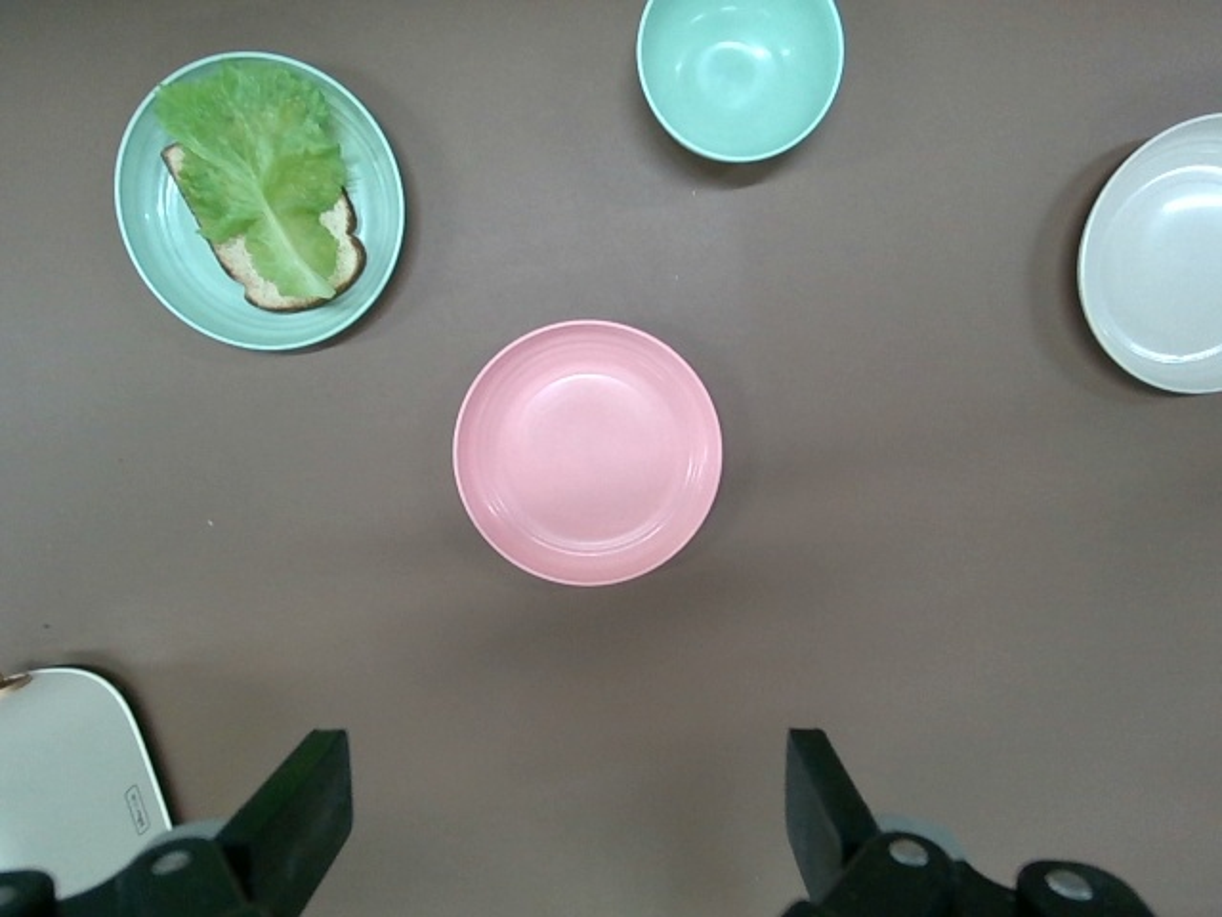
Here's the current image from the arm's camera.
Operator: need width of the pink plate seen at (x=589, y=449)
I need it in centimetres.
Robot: 19.8
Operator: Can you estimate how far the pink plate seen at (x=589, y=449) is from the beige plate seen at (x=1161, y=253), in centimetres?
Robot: 45.0
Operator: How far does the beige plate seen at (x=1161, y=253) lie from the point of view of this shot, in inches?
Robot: 21.4
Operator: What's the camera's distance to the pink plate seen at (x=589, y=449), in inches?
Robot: 22.2
